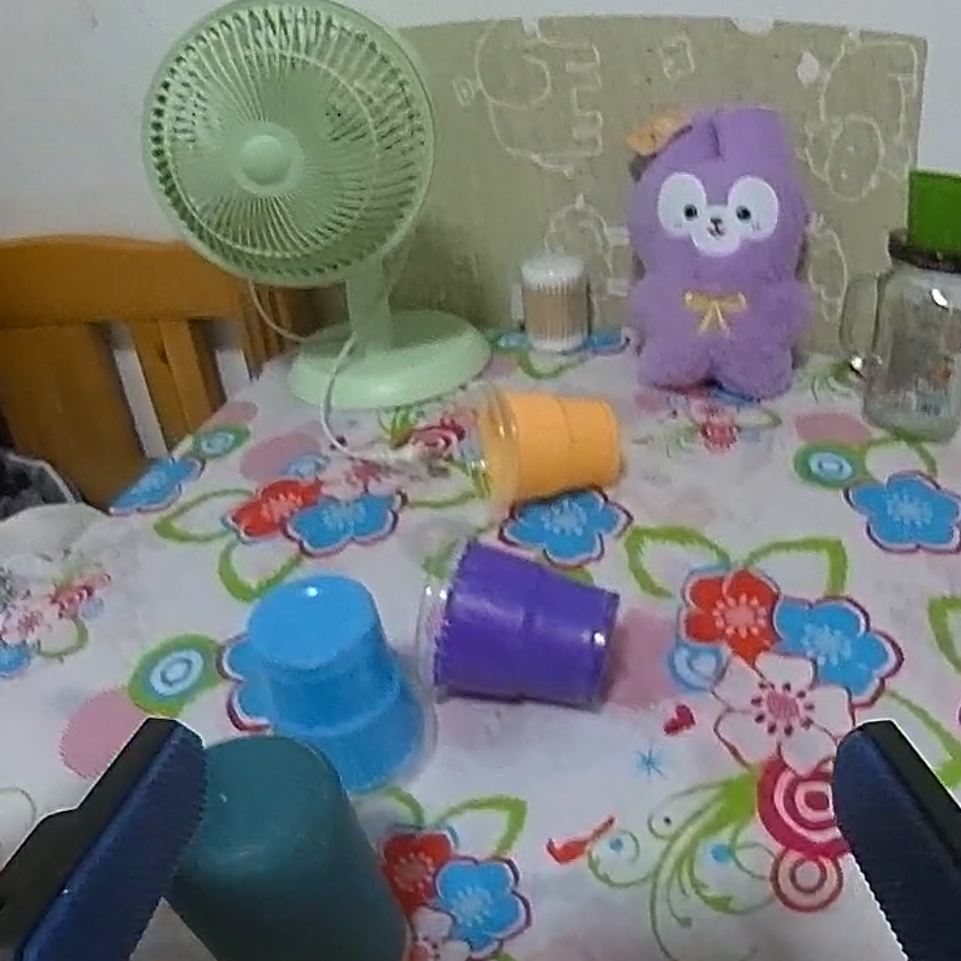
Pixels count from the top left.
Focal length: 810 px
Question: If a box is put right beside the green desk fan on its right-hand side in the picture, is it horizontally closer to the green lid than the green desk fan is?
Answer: yes

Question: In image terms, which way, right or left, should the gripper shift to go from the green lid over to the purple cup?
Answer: left

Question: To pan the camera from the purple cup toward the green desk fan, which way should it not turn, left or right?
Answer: right

